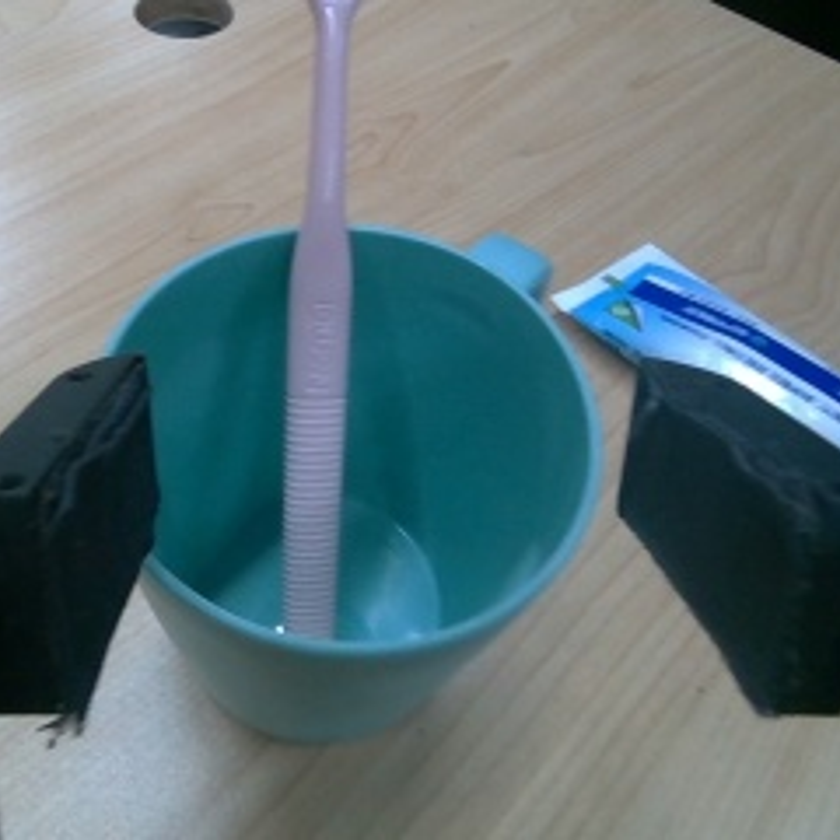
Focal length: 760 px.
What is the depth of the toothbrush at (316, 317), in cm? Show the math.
Real size ≈ 1.2 cm
Edges: (288, 317), (347, 318)
Size in pixels = √((347 − 288)² + (318 − 317)²) = 59 px
Distance = focal length × real size / size in pixels = 760 × 1.2 / 59 = 15.5 cm
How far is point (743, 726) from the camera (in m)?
0.20
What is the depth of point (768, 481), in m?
0.08
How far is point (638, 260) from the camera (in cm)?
29.2
